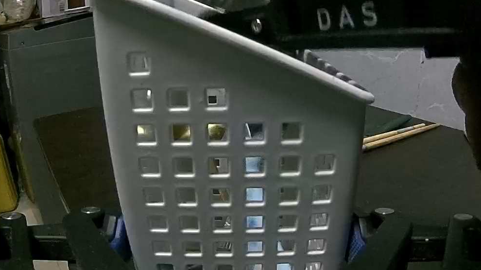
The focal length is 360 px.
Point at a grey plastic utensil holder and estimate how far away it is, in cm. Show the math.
Pixel: (230, 123)
Edge pixels: (109, 137), (362, 133)
Size in the image = sqrt((362 - 109)**2 + (137 - 133)**2) = 253 px
Real size ~ 7.2 cm
Depth = focal length * real size / size in the image = 360 * 7.2 / 253 = 10.2 cm
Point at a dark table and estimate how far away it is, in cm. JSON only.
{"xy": [418, 166], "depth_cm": 36.1}
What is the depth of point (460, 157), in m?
0.374
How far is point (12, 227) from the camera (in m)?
0.087
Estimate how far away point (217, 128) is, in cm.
9.9
